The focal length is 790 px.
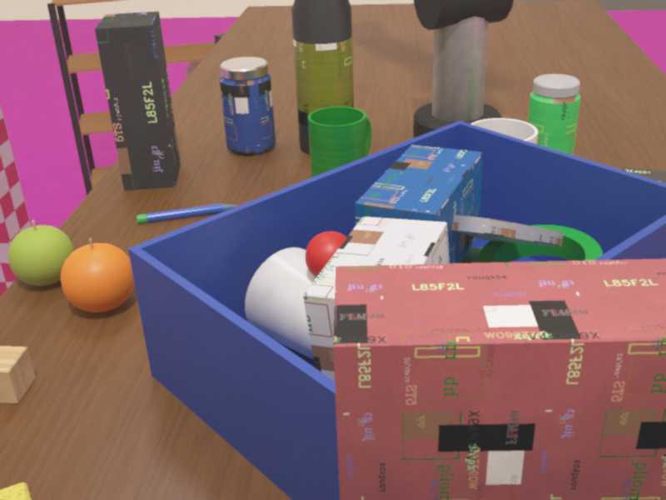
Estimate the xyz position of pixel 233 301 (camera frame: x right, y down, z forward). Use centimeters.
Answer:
(-8.5, 4.4, 67.3)

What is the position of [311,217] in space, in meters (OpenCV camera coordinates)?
(-0.019, -0.029, 0.702)

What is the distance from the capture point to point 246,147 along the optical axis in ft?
3.443

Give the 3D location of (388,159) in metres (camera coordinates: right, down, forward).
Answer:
(0.052, -0.085, 0.743)

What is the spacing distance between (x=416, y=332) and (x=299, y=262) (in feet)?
1.096

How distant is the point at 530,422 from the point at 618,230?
0.423 metres

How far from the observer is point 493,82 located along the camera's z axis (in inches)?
51.27

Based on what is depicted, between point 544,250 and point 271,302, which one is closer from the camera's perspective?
point 271,302

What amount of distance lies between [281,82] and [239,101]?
0.345 m

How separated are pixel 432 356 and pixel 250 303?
351 mm

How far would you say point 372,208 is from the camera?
1.903 feet

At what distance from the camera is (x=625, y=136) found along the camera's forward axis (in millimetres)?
1075

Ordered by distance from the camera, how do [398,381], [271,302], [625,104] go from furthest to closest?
1. [625,104]
2. [271,302]
3. [398,381]

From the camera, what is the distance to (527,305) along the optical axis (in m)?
0.327

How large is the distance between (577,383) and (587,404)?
12mm

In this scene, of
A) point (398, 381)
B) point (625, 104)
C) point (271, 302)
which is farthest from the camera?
point (625, 104)

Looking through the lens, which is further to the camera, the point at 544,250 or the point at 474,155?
the point at 544,250

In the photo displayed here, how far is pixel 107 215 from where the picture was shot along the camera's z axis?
91.7cm

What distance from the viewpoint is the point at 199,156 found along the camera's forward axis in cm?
106.7

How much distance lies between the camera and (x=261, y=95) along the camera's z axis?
1024 mm

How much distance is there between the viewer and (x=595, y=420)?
0.323 metres

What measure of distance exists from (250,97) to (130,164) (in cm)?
17.8

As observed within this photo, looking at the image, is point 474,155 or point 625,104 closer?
point 474,155
